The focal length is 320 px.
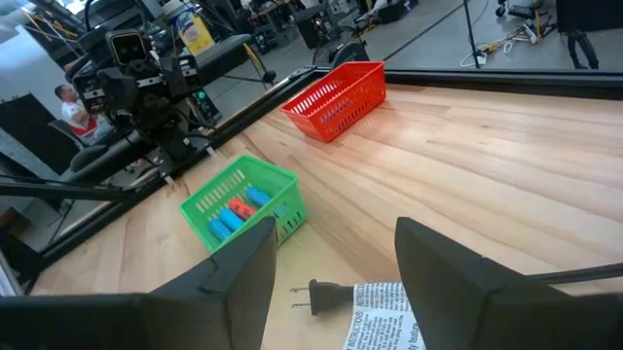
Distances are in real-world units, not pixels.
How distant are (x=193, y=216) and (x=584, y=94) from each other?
1.462 feet

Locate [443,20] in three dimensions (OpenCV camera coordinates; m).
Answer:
(1.445, -1.673, 3.340)

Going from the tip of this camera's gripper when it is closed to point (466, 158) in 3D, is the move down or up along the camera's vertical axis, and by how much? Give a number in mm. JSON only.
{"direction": "up", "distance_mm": 37}

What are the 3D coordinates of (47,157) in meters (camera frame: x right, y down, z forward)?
(-4.007, -0.308, 4.777)

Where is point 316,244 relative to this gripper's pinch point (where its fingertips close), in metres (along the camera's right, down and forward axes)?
(-0.002, 0.049, 0.207)

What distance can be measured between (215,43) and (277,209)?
1217 millimetres

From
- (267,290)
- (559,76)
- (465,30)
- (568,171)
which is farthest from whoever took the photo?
(465,30)

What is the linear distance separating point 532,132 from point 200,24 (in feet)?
4.274

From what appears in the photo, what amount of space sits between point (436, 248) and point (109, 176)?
1.100 meters

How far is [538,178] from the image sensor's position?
255 mm

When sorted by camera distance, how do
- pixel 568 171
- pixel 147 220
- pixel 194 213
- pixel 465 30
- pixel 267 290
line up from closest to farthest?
pixel 267 290 → pixel 568 171 → pixel 194 213 → pixel 147 220 → pixel 465 30

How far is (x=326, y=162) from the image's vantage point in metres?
0.433

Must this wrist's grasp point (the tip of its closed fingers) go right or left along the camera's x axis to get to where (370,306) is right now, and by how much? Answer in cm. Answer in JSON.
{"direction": "right", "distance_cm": 3.4}

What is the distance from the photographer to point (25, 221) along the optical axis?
4853 mm

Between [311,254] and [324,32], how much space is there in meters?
5.321

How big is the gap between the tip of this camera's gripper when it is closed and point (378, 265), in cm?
16.9

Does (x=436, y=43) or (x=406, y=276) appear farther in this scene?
(x=436, y=43)

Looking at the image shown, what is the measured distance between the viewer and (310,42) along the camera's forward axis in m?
5.306

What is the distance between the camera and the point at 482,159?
0.301 metres

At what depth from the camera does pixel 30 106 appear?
4.558 metres

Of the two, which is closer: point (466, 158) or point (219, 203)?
point (466, 158)

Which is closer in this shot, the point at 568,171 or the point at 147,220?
the point at 568,171

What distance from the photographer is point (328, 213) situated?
34.6cm

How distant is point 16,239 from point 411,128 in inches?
29.47

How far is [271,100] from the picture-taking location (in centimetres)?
75.6

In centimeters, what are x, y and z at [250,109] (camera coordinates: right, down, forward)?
(-14.1, -16.6, 76.9)

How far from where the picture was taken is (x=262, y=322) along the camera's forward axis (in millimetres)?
84
